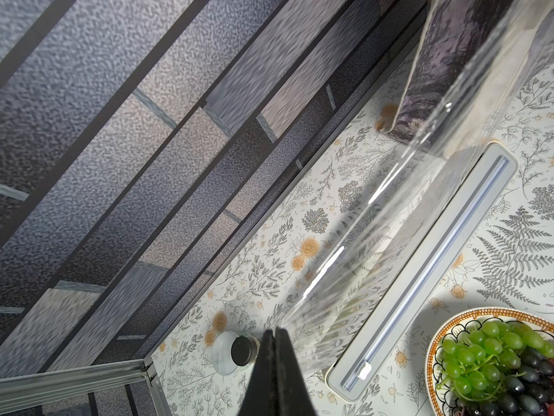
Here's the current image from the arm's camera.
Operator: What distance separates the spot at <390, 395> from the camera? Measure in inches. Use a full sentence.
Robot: From the viewpoint of this photo, the spot at <390, 395> is 15.0 in away.
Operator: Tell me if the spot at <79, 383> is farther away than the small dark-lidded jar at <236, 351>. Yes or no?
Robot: yes
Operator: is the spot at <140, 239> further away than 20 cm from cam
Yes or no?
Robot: yes
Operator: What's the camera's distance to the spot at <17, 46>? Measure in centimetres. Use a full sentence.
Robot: From the lens, the spot at <17, 46> is about 22.1 cm away.
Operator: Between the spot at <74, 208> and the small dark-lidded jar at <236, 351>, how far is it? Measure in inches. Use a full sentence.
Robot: From the small dark-lidded jar at <236, 351> to the spot at <74, 208> it is 12.7 in.
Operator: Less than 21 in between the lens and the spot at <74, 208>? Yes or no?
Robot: yes
